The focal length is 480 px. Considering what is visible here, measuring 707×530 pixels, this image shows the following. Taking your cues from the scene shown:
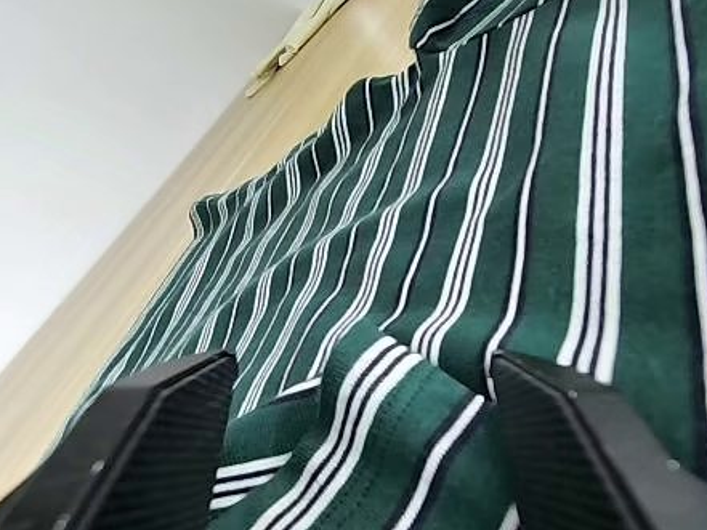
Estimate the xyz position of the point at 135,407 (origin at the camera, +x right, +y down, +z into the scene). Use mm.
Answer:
(-30, 20, 66)

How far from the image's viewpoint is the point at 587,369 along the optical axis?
0.101 meters

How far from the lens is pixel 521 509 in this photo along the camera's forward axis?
0.081 meters

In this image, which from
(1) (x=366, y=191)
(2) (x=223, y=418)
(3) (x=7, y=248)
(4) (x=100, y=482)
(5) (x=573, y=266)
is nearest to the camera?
(4) (x=100, y=482)

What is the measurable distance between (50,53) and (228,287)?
0.608 m

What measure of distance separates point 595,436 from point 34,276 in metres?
0.762

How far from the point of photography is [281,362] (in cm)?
18.4

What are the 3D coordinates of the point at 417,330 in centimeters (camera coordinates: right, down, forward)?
(1.8, 1.9, 13.8)

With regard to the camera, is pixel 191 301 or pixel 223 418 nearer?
pixel 223 418

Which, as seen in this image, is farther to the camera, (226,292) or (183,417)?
(226,292)

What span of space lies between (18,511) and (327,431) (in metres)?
0.080

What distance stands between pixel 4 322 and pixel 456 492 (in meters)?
0.721

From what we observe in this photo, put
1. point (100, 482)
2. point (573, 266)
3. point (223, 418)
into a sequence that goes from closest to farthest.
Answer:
point (100, 482) < point (223, 418) < point (573, 266)

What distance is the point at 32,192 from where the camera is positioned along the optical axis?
676 millimetres

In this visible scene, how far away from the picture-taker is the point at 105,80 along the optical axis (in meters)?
0.768

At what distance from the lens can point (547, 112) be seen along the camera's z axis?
172 millimetres

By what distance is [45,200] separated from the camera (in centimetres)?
68.7

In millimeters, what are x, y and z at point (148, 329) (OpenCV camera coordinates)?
(-154, 49, 362)

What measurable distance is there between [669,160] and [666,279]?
3.6cm

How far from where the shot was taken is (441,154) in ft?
0.698

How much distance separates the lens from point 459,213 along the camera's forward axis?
169 millimetres

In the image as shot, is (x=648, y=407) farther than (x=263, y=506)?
No

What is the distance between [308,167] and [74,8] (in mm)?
642
